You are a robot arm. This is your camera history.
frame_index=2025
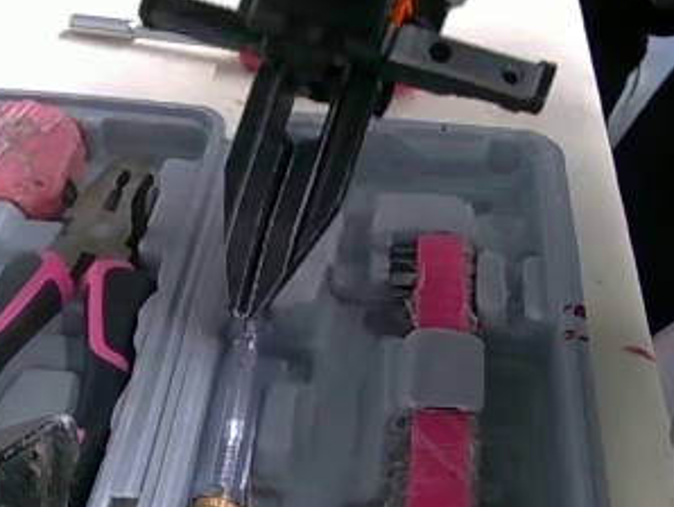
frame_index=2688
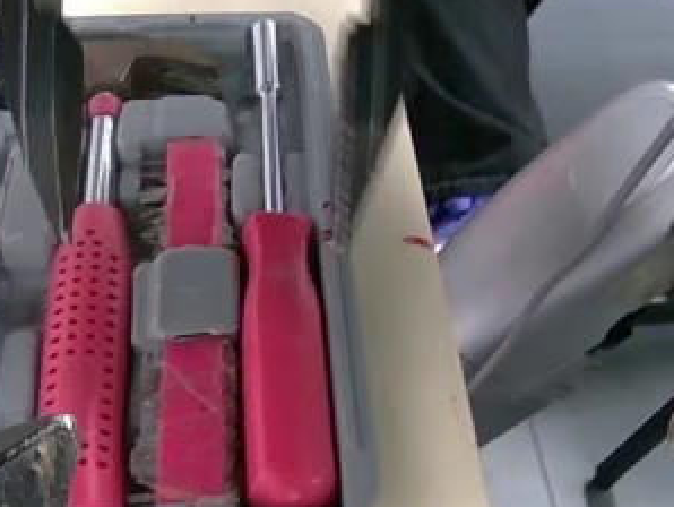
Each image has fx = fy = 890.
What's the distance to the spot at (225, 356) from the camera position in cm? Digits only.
21.4
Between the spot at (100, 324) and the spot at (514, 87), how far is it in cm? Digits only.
74.4
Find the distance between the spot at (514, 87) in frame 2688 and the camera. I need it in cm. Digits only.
90.2
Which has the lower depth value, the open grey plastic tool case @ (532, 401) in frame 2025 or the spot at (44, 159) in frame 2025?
open grey plastic tool case @ (532, 401) in frame 2025
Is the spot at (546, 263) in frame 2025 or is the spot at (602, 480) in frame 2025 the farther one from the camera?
spot at (546, 263) in frame 2025
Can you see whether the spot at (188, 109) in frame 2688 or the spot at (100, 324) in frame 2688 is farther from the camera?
spot at (188, 109) in frame 2688
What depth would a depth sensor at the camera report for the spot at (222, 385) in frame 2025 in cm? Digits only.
24.9
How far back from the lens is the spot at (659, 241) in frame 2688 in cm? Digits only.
38.4
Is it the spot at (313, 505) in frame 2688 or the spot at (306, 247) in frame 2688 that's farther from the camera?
spot at (306, 247) in frame 2688
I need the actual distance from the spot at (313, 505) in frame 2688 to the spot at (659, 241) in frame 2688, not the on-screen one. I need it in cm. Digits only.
24.2
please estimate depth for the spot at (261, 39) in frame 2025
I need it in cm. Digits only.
24.6
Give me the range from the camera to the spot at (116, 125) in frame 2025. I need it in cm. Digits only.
33.6
